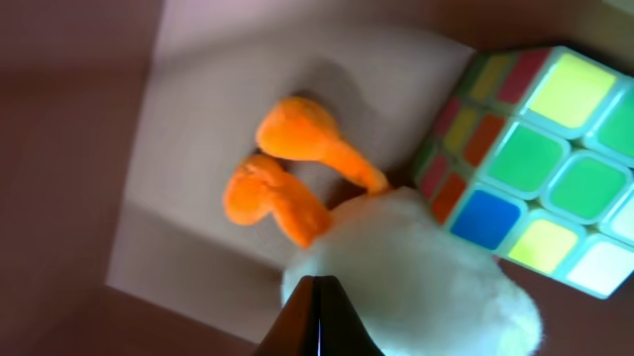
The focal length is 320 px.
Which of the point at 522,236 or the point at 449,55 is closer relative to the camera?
the point at 522,236

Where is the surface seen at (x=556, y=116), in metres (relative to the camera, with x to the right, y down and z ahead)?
(0.065, -0.016, 0.086)

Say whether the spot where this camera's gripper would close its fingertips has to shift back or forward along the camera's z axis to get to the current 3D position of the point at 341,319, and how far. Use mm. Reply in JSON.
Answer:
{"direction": "back", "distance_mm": 29}

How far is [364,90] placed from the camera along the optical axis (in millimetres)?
141

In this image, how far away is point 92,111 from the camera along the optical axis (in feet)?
0.423

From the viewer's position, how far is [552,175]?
9.1 cm

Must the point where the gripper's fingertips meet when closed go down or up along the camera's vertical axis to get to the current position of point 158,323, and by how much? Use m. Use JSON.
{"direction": "down", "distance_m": 0.051}

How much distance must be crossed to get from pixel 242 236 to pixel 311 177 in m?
0.051

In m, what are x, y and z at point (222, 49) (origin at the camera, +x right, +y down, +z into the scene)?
(-0.040, -0.056, 0.141)

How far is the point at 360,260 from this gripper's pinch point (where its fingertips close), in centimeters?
2.1

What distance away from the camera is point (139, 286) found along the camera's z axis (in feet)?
0.616

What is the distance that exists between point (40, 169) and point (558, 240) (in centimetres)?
18.0

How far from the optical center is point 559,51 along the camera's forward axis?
8.2 cm

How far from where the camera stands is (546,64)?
0.083m

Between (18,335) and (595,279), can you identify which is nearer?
(595,279)

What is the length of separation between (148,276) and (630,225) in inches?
8.43

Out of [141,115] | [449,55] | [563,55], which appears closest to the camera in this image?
[563,55]

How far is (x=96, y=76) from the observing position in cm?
12.3

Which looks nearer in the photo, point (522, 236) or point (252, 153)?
point (522, 236)

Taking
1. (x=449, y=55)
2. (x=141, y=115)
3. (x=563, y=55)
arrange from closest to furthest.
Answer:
(x=563, y=55)
(x=449, y=55)
(x=141, y=115)

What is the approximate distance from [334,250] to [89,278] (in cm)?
14.6

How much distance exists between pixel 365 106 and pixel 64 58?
0.113 metres

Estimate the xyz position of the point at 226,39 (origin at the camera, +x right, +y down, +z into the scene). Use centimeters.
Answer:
(-3.8, -6.0, 13.9)

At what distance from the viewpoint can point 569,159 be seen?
0.089 metres

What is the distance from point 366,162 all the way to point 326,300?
0.223 ft

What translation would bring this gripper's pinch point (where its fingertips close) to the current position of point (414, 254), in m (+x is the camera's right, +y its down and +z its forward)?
(0.032, -0.010, 0.008)

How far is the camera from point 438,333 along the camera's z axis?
0.314ft
